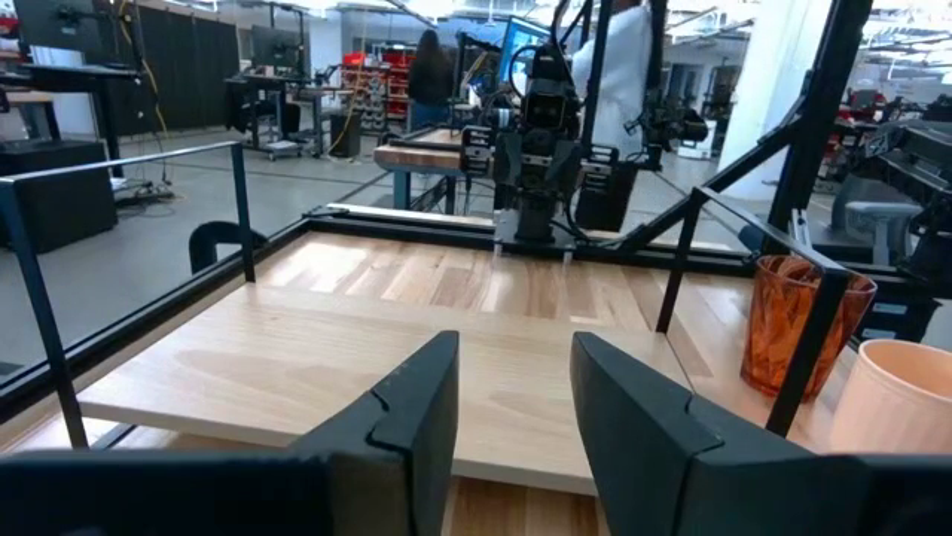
The amber cup at x=789, y=276 is located 427 millimetres from the end effector's fingertips.
